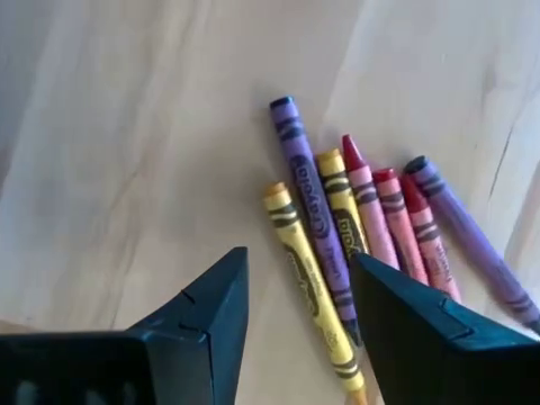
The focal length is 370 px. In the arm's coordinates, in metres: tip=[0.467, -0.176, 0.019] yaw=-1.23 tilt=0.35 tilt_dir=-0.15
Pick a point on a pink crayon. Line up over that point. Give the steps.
Pink crayon: pixel (359, 169)
Going straight down, the gripper lands at: (296, 254)
Error right in the image ≈ 0.022 m
Error up in the image ≈ 0.029 m
Image right, in the arm's axes = (cos(yaw), sin(yaw)) = (cos(-1.23), sin(-1.23)) = (0.334, -0.942)
Image up, in the arm's axes = (-sin(yaw), cos(yaw)) = (0.942, 0.334)
Move = error right × image right + error up × image up = 0.022 × (0.334, -0.942) + 0.029 × (0.942, 0.334) = (0.035, -0.011) m
Target = tip + move = (0.467, -0.176) + (0.035, -0.011) = (0.502, -0.187) m
Distance to move = √(0.035² + (-0.011)²) = 0.037 m
Lined up before the move (within 0.02 m)? 0.037 ≥ 0.02, so no
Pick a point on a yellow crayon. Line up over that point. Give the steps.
Yellow crayon: pixel (279, 201)
Going straight down, the gripper lands at: (296, 254)
Error right in the image ≈ -0.006 m
Error up in the image ≈ 0.018 m
Image right, in the arm's axes = (cos(yaw), sin(yaw)) = (cos(-1.23), sin(-1.23)) = (0.334, -0.942)
Image up, in the arm's axes = (-sin(yaw), cos(yaw)) = (0.942, 0.334)
Move = error right × image right + error up × image up = -0.006 × (0.334, -0.942) + 0.018 × (0.942, 0.334) = (0.015, 0.012) m
Target = tip + move = (0.467, -0.176) + (0.015, 0.012) = (0.482, -0.164) m
Distance to move = √(0.015² + 0.012²) = 0.019 m
Lined up before the move (within 0.02 m)? 0.019 < 0.02, so yes
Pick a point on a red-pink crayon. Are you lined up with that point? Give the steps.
Red-pink crayon: pixel (426, 231)
Going straight down, the gripper lands at: (296, 254)
Error right in the image ≈ 0.048 m
Error up in the image ≈ 0.006 m
Image right, in the arm's axes = (cos(yaw), sin(yaw)) = (cos(-1.23), sin(-1.23)) = (0.334, -0.942)
Image up, in the arm's axes = (-sin(yaw), cos(yaw)) = (0.942, 0.334)
Move = error right × image right + error up × image up = 0.048 × (0.334, -0.942) + 0.006 × (0.942, 0.334) = (0.022, -0.043) m
Target = tip + move = (0.467, -0.176) + (0.022, -0.043) = (0.489, -0.219) m
Distance to move = √(0.022² + (-0.043)²) = 0.048 m
Lined up (within 0.02 m)? 0.048 ≥ 0.02, so no
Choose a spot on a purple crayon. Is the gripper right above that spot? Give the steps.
Purple crayon: pixel (284, 108)
Going straight down, the gripper lands at: (296, 254)
Error right in the image ≈ -0.005 m
Error up in the image ≈ 0.048 m
Image right, in the arm's axes = (cos(yaw), sin(yaw)) = (cos(-1.23), sin(-1.23)) = (0.334, -0.942)
Image up, in the arm's axes = (-sin(yaw), cos(yaw)) = (0.942, 0.334)
Move = error right × image right + error up × image up = -0.005 × (0.334, -0.942) + 0.048 × (0.942, 0.334) = (0.044, 0.021) m
Target = tip + move = (0.467, -0.176) + (0.044, 0.021) = (0.511, -0.155) m
Distance to move = √(0.044² + 0.021²) = 0.049 m
Lined up (within 0.02 m)? 0.049 ≥ 0.02, so no
